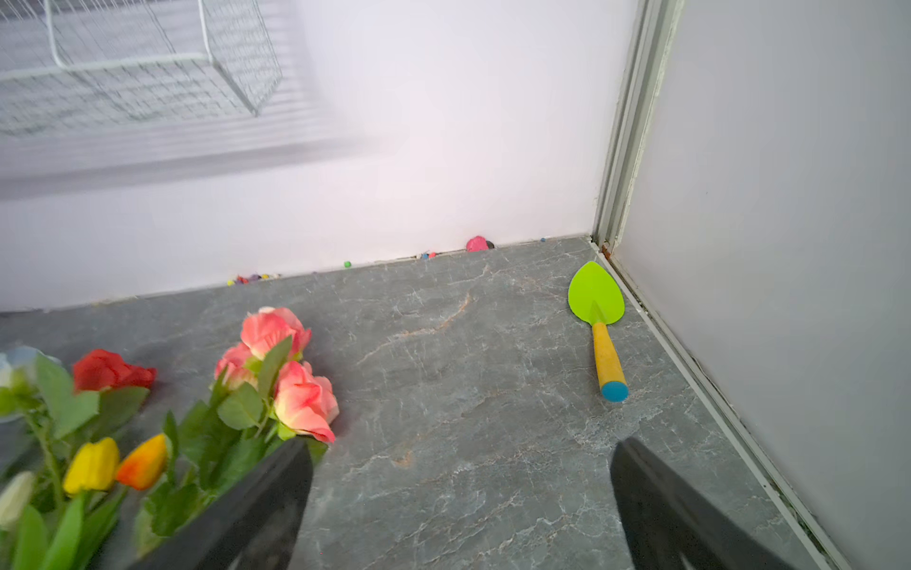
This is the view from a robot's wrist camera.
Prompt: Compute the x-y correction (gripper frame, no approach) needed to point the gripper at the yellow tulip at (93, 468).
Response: left: 13.3 in, down: 7.5 in

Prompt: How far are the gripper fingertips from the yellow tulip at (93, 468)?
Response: 16.0 in

